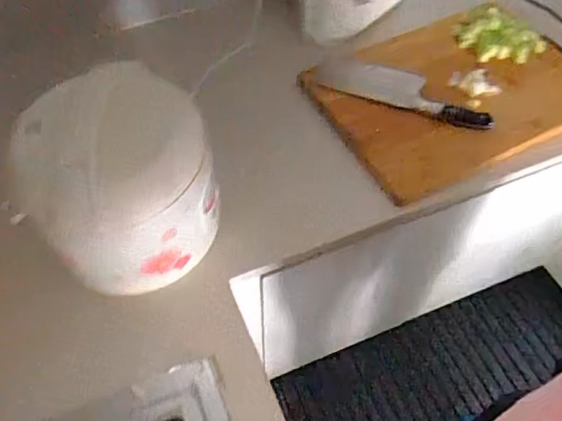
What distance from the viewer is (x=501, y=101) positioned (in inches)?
31.11

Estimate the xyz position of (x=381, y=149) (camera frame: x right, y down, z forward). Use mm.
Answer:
(158, -97, 763)

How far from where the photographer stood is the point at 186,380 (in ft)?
1.869

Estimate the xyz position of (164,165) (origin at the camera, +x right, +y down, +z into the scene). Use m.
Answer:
(-0.144, -0.056, 0.581)

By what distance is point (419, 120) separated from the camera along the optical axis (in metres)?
0.774

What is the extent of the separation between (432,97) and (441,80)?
41 mm

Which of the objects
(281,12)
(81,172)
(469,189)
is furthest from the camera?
(281,12)

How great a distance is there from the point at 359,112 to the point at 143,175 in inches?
14.88

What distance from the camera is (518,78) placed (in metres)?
0.823

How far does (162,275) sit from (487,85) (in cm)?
61.2

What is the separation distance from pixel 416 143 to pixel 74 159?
508 millimetres

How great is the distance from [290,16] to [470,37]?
1.061ft

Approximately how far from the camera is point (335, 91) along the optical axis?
806 mm

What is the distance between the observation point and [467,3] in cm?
109.2

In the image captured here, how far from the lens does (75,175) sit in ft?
1.805

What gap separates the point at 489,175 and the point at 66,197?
24.06 inches

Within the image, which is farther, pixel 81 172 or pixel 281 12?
pixel 281 12

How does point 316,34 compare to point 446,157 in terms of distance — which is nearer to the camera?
point 446,157

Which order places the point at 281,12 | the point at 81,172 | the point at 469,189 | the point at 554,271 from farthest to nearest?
the point at 554,271
the point at 281,12
the point at 469,189
the point at 81,172

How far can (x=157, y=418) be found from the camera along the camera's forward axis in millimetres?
556

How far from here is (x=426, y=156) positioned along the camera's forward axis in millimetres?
761

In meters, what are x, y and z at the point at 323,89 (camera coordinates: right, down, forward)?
(0.071, -0.203, 0.807)

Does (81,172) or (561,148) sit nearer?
(81,172)
